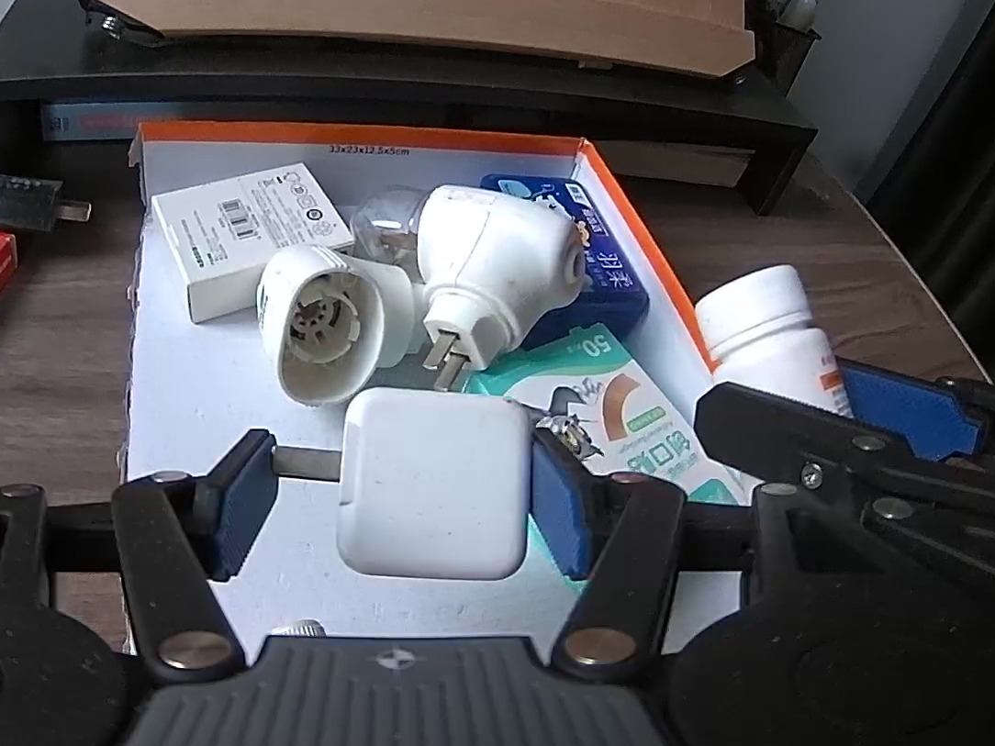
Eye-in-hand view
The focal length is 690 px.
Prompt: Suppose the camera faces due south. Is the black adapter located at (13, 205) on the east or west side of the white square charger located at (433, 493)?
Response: east

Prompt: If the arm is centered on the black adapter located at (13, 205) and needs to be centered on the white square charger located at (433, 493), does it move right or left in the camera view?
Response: right

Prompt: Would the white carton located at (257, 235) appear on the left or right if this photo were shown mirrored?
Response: right

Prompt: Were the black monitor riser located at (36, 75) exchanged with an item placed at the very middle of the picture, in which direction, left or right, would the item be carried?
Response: left

